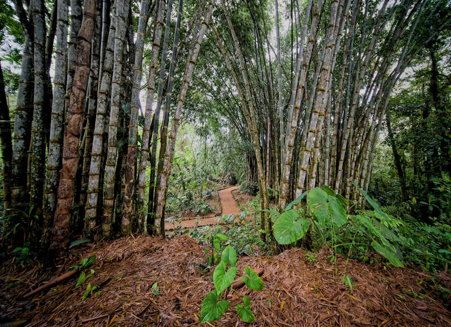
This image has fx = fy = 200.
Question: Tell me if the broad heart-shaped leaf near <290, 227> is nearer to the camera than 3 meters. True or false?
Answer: True.

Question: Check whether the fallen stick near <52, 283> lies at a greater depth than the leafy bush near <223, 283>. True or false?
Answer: True.

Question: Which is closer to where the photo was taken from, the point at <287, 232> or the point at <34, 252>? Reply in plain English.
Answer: Between the point at <287, 232> and the point at <34, 252>, the one that comes first in depth is the point at <287, 232>.

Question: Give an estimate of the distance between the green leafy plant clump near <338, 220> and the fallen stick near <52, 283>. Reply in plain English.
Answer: The direct distance between the green leafy plant clump near <338, 220> and the fallen stick near <52, 283> works out to 2.77 meters.

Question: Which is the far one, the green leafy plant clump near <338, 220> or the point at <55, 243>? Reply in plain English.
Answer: Of the two, the green leafy plant clump near <338, 220> and the point at <55, 243>, the farther is the point at <55, 243>.

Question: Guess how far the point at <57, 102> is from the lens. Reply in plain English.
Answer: From the viewpoint of this photo, the point at <57, 102> is 2.29 meters away.

